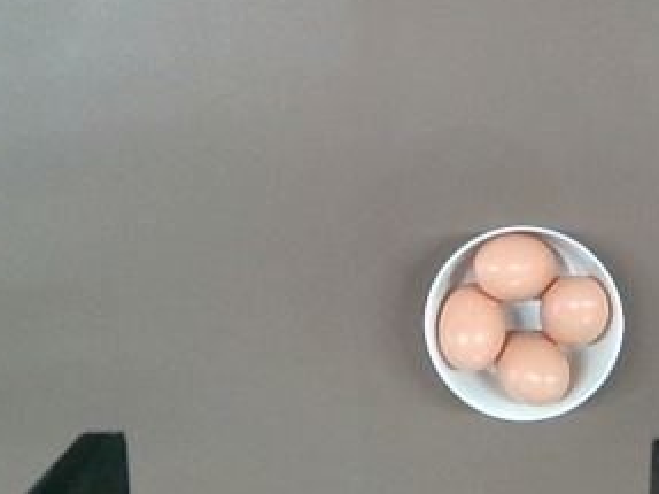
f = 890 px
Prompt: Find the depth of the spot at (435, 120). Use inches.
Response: 22.2 inches

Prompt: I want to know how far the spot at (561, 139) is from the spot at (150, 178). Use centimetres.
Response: 27.1 centimetres

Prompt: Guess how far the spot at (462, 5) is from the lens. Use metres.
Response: 0.548 metres

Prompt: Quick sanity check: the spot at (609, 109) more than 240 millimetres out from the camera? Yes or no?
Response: yes

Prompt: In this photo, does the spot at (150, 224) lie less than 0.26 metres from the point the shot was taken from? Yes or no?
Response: no

